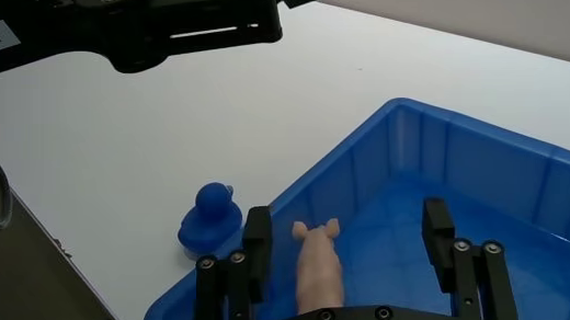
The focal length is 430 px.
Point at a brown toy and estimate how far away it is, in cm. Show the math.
Pixel: (320, 284)
Edge pixels: (297, 267), (340, 264)
Apparent size = √((340 - 297)² + (267 - 264)²) = 43 px
True size ≈ 2.5 cm
Distance = focal length · true size / apparent size = 430 · 2.5 / 43 = 25.0 cm
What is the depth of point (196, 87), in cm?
52.5
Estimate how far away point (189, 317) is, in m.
0.22
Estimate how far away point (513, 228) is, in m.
0.32
